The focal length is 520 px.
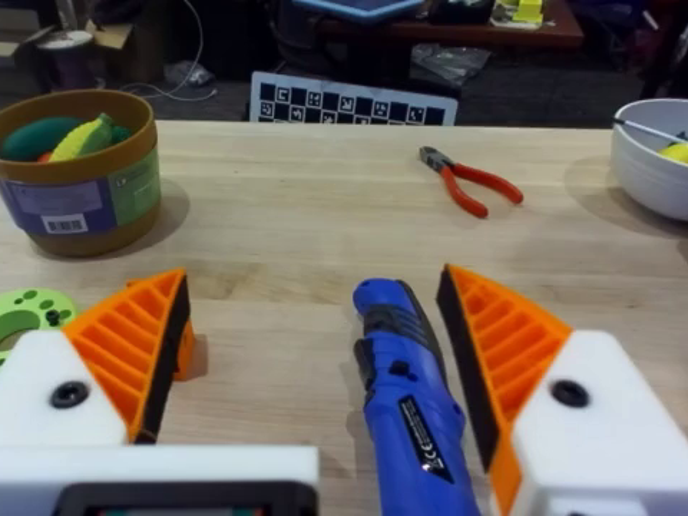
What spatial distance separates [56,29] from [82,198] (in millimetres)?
3310

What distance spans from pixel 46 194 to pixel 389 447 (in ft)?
0.994

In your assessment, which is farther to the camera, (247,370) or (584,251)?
(584,251)

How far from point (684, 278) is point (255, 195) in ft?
1.239

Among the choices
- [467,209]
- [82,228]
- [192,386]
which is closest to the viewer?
[192,386]

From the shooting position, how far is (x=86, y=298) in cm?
39.5

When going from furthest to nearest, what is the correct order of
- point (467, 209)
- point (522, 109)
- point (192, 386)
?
point (522, 109) → point (467, 209) → point (192, 386)

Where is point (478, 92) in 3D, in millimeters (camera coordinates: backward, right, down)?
(-2989, 747, -930)

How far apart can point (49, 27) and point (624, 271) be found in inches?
137.70

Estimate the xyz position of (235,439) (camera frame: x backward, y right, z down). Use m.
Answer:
(-0.312, -0.065, 0.109)

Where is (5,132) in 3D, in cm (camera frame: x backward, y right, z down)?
(-42.5, -28.7, -10.7)

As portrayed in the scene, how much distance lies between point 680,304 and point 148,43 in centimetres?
329.5

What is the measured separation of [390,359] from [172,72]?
132.27 inches

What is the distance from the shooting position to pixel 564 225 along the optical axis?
0.495m

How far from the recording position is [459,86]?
299.9 cm

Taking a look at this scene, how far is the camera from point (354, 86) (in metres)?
1.504

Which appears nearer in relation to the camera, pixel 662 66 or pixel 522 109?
pixel 662 66

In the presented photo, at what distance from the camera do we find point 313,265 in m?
0.437

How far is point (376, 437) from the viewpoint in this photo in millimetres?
284

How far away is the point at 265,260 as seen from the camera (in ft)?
1.446

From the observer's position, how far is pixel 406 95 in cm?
147.4

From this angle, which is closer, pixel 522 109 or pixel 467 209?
pixel 467 209

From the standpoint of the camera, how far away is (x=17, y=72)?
9.707 ft
